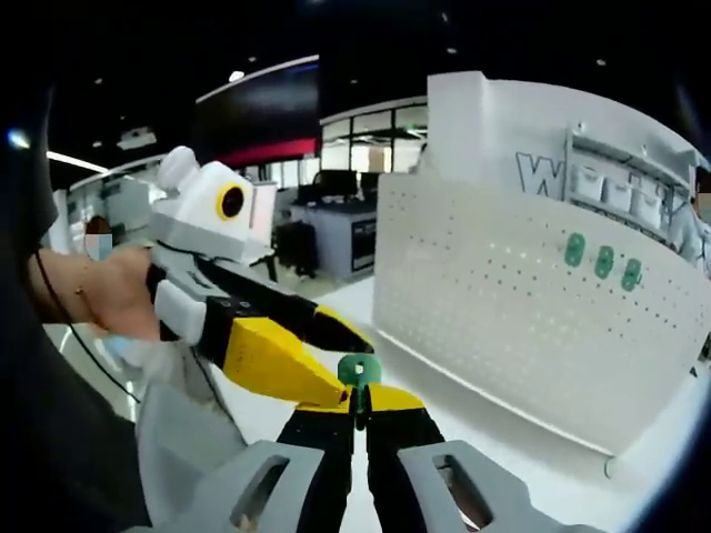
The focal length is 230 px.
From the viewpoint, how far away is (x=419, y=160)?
98.66 inches

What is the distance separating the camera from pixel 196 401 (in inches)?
13.05

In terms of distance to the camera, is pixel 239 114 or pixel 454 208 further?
pixel 239 114

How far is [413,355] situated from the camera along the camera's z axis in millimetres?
496

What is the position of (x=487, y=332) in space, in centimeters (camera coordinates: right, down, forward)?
(21.7, 9.8, 35.2)

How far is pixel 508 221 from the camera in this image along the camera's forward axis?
11.17 inches

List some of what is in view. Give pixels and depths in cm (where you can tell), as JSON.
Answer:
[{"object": "white lettered panel", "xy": [622, 178]}, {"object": "small green hook assembly", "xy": [359, 370], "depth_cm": 12.1}, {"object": "white perforated mounting plate", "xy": [500, 300], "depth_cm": 32.3}]

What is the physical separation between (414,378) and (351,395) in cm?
39.1

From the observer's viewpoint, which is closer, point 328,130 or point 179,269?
point 179,269

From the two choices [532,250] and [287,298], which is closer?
[287,298]

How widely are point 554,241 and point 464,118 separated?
2661mm

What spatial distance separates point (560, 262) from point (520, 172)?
2.60 metres

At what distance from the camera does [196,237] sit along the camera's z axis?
12.2 cm

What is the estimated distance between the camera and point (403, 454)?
5.2cm

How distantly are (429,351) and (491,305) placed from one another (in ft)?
0.60

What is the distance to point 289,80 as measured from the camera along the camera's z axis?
1.643 feet

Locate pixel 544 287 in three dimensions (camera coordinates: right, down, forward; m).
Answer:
(0.264, 0.017, 0.260)

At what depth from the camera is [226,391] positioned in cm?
36.9
